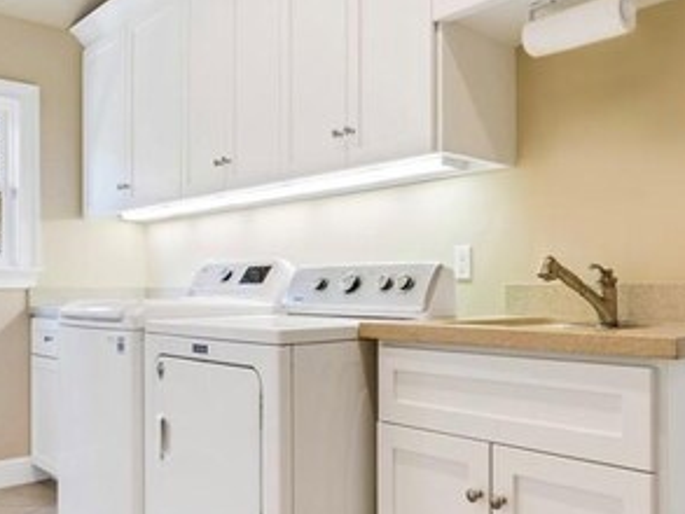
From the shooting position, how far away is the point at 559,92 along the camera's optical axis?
204 centimetres

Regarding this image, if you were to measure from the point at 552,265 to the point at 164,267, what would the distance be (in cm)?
279

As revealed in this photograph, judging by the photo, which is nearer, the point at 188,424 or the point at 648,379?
the point at 648,379

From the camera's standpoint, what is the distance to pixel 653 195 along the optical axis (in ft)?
5.91

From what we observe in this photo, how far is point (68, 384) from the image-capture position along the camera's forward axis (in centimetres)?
246

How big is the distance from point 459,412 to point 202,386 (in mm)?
723

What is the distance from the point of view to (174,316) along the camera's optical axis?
2.28 metres

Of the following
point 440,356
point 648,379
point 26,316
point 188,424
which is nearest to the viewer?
point 648,379

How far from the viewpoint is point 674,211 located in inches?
69.0

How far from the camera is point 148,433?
2108 mm

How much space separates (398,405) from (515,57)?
116 cm

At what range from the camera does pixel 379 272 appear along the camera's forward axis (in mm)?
2257

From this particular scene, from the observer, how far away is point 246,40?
2719 mm

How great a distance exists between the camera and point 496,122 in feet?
6.90

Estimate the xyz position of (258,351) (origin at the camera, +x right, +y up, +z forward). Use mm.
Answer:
(-196, -231, 1693)

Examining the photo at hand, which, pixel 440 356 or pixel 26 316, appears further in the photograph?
pixel 26 316

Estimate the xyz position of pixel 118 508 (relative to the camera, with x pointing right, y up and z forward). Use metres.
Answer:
(-0.68, -0.78, 2.18)

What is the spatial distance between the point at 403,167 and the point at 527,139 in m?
0.39

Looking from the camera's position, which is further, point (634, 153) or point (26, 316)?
point (26, 316)

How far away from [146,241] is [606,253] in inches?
113

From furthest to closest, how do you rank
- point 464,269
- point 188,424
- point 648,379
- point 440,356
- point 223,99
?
1. point 223,99
2. point 464,269
3. point 188,424
4. point 440,356
5. point 648,379

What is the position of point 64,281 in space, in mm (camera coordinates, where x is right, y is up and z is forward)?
(-1453, -139, 3825)

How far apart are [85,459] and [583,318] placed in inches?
65.2
